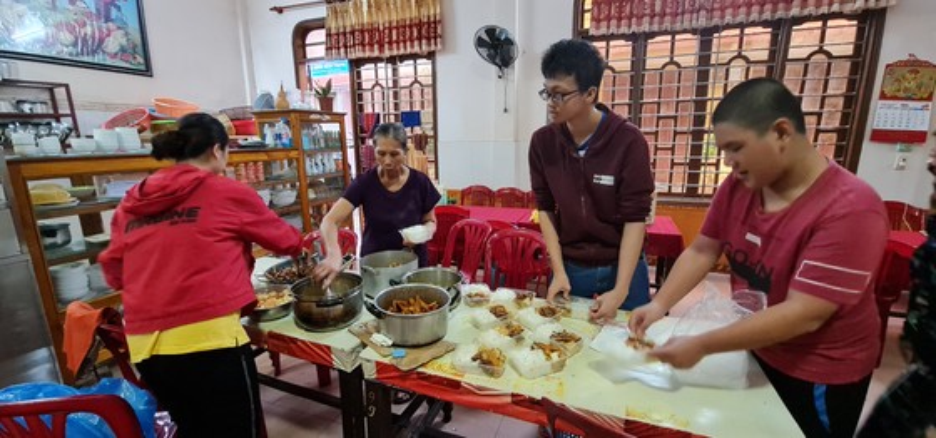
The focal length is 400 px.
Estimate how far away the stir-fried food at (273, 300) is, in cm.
166.9
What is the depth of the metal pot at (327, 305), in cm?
143.8
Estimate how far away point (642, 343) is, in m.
1.18
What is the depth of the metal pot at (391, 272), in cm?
170.3
